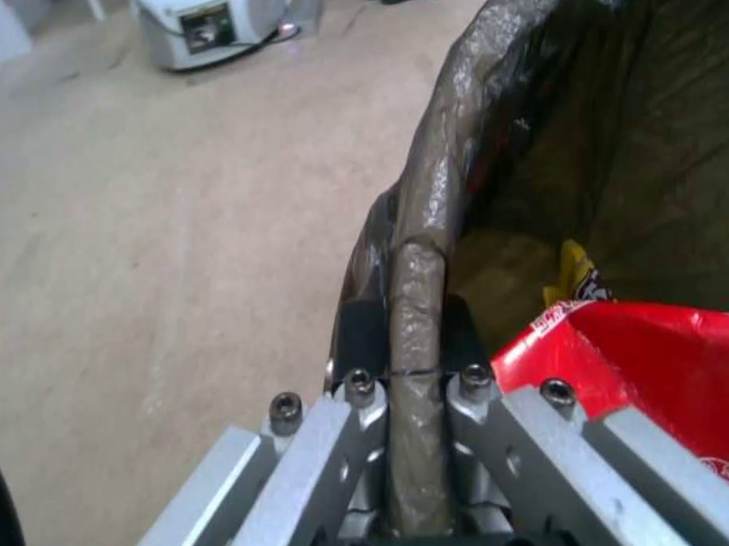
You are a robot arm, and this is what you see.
Weighing the spot at pixel (387, 75) against the spot at pixel (519, 71) for camera distance, the nearer is the spot at pixel (519, 71).
From the lens, the spot at pixel (77, 325) is about 800 mm away.
The spot at pixel (15, 258) appears at a camera distance of 959 mm.
Relative to the camera, the spot at pixel (292, 234) sits at a depth of 858 mm.
